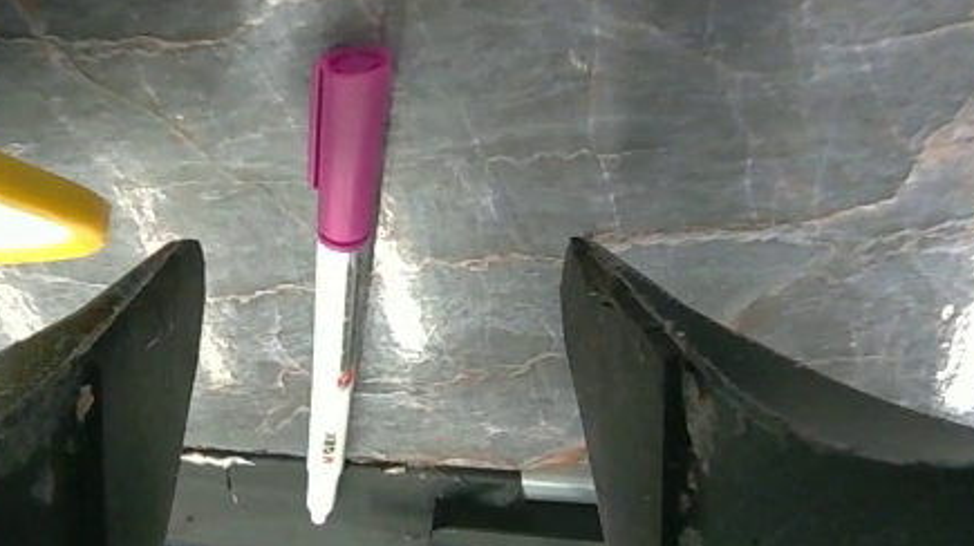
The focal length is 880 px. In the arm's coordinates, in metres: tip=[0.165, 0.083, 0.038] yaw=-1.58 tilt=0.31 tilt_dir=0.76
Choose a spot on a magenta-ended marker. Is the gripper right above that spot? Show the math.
Magenta-ended marker: at (345, 97)
Spot straight below the gripper: (414, 157)
Offset right in the image ~ -0.011 m
Offset up in the image ~ 0.018 m
Image right, in the arm's axes = (cos(yaw), sin(yaw)) = (cos(-1.58), sin(-1.58)) = (-0.009, -1.000)
Image up, in the arm's axes = (-sin(yaw), cos(yaw)) = (1.000, -0.009)
Move = offset right * image right + offset up * image up = -0.011 * (-0.009, -1.000) + 0.018 * (1.000, -0.009) = (0.018, 0.011) m
Goal = tip + move = (0.165, 0.083) + (0.018, 0.011) = (0.183, 0.094) m
Distance to move = sqrt(0.018**2 + 0.011**2) = 0.021 m
Lined up (within 0.02 m)? 0.021 >= 0.02, so no
